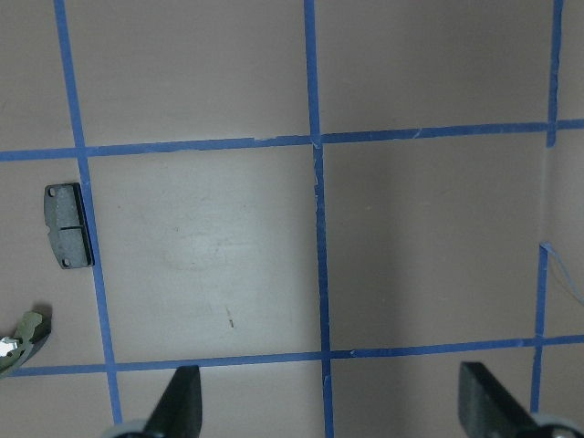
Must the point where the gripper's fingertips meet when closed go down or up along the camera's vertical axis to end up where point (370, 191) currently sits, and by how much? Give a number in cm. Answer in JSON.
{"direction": "up", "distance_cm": 8.8}

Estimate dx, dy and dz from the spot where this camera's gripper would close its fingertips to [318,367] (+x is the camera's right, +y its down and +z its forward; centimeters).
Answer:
(1.4, 10.8, 31.9)

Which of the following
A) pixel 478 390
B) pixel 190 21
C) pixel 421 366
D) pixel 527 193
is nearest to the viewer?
pixel 478 390

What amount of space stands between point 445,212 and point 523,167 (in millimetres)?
92

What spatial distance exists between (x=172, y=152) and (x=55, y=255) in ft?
0.546

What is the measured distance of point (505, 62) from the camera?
422mm

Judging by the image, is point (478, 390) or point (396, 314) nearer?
point (478, 390)

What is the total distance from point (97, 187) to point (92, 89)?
97mm

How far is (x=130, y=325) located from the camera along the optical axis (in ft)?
1.528

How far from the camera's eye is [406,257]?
45.7 cm

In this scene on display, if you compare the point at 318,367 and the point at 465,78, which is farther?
the point at 318,367

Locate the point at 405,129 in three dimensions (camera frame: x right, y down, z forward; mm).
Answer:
(114, -94, 432)

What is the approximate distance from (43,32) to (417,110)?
1.235 feet

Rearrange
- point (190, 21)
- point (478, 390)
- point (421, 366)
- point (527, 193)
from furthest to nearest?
point (421, 366) > point (527, 193) > point (190, 21) > point (478, 390)

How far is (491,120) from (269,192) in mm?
239

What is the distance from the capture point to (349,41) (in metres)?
0.416

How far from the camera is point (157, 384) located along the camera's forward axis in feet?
1.572

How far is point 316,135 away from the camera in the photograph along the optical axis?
1.418ft

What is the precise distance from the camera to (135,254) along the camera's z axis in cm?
45.1

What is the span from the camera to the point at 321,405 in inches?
19.20

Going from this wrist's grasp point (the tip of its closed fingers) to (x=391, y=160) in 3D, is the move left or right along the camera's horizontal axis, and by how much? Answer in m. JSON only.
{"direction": "right", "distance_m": 0.087}

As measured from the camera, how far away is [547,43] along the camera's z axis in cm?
41.9

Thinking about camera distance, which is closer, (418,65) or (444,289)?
(418,65)

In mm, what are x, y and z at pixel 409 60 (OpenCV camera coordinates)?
(114, -159, 420)

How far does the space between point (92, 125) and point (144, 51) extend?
0.091m

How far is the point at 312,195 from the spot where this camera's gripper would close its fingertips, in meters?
0.295

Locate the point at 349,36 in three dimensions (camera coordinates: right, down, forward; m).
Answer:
(0.054, -0.180, 0.415)
